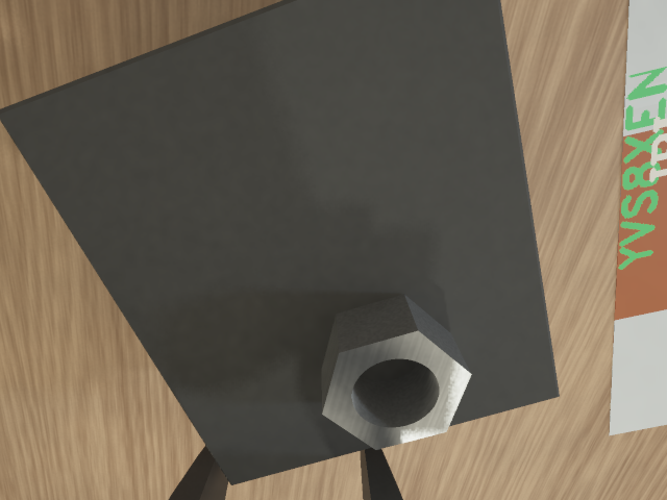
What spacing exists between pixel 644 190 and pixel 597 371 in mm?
71

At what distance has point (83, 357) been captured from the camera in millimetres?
149

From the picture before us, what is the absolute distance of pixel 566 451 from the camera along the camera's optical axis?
0.579ft

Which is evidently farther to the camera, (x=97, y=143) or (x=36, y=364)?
(x=36, y=364)

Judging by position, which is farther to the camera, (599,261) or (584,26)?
(599,261)

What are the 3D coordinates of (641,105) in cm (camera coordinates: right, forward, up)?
(8.9, 12.1, 4.2)

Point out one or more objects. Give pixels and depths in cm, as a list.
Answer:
- nut (403, 396): 9.1 cm
- box (303, 208): 7.9 cm

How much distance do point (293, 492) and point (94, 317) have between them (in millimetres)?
110

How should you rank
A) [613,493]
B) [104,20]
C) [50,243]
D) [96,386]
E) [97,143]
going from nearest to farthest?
[97,143], [104,20], [50,243], [96,386], [613,493]

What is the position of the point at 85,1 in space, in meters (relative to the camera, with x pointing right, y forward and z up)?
(-0.063, 0.106, 0.063)

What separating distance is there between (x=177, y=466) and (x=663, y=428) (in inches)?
7.86

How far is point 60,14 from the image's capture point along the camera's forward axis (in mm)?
107

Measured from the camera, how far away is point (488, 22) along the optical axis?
0.223 feet

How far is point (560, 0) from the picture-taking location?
110 mm

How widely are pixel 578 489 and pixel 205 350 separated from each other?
186 millimetres

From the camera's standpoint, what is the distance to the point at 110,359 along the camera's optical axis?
150 mm

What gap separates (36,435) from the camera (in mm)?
163

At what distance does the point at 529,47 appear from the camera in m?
0.11
